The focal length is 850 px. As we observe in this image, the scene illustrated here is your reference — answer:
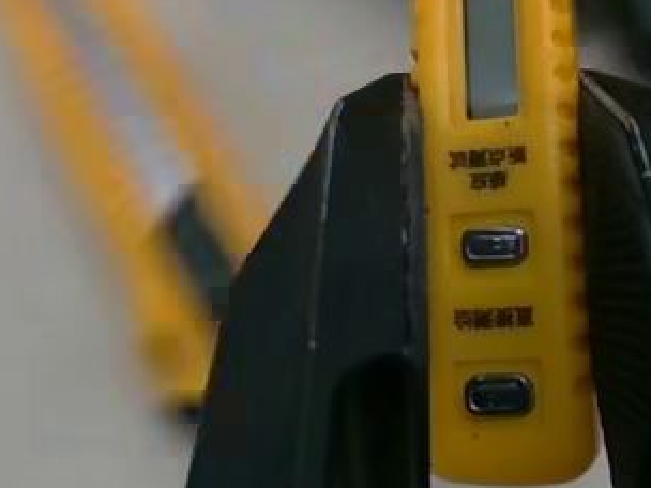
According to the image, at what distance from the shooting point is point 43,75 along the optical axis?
0.20 meters

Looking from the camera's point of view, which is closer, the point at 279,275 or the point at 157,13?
the point at 279,275

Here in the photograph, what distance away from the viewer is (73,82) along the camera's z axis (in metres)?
0.20

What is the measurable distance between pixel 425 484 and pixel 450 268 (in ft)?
0.08

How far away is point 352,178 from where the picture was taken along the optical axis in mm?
70

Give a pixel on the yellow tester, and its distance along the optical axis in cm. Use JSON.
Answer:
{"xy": [497, 279], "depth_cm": 8.1}

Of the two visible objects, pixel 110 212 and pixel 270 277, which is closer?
pixel 270 277

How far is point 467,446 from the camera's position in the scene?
0.266ft

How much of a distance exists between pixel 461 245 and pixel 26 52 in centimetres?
14.9

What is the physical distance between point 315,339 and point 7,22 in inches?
6.64

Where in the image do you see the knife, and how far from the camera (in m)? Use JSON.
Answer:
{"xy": [88, 118], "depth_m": 0.193}

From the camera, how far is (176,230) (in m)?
0.18

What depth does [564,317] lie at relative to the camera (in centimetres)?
7.9

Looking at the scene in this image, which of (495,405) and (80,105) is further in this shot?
(80,105)

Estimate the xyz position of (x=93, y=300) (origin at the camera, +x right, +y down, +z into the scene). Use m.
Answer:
(-0.047, 0.011, 0.181)

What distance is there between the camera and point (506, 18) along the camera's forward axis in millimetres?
86

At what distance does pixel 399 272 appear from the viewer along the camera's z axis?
6.3 centimetres

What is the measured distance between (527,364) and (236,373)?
0.102 ft

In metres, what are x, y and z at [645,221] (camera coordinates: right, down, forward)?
(0.025, -0.002, 0.063)
